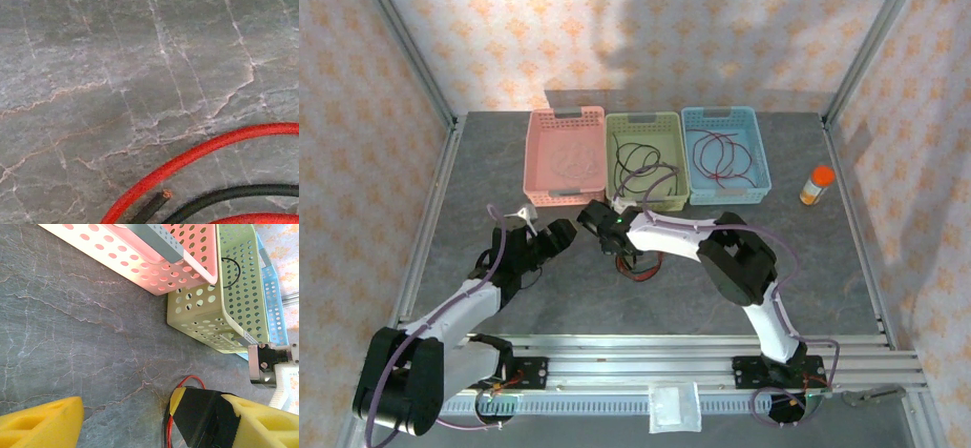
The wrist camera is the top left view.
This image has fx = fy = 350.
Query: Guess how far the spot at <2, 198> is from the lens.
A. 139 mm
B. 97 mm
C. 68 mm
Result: B.
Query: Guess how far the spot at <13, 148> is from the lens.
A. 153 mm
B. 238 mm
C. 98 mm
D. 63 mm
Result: C.
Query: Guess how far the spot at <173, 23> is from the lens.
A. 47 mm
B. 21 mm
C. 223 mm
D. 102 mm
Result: D.
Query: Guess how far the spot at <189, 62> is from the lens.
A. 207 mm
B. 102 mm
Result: B.
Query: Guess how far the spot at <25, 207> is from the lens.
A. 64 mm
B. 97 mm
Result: B.
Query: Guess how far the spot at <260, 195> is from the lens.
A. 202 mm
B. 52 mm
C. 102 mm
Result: C.
